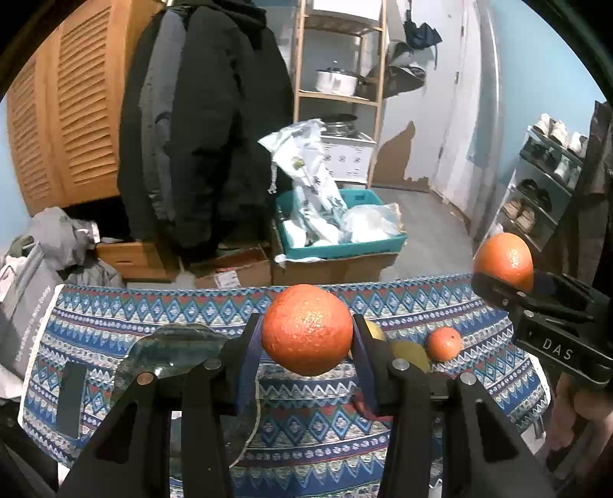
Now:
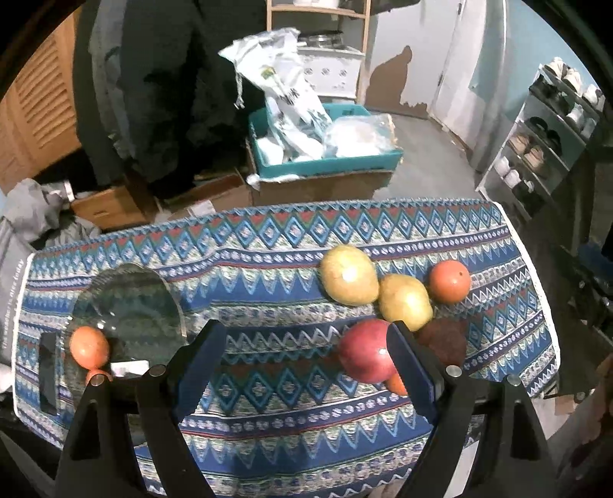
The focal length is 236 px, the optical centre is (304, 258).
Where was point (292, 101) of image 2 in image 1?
[316, 190]
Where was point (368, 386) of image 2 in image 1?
[380, 426]
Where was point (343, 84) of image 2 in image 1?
[356, 170]
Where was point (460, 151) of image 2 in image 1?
[459, 221]
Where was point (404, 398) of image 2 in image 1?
hidden
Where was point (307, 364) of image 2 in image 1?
[332, 409]
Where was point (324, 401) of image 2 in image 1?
[345, 437]
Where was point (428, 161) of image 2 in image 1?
[429, 234]
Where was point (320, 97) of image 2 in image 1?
[336, 182]
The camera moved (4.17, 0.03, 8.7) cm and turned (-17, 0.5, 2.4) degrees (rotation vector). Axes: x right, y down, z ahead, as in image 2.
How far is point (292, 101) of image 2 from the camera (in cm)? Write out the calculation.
Same point in image 1: (316, 190)
Lens distortion: too large to triangulate
Estimated depth ≈ 41.8 cm
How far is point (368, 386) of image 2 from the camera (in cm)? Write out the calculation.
Same point in image 1: (380, 426)
Lens distortion: too large to triangulate
Estimated depth ≈ 24.7 cm
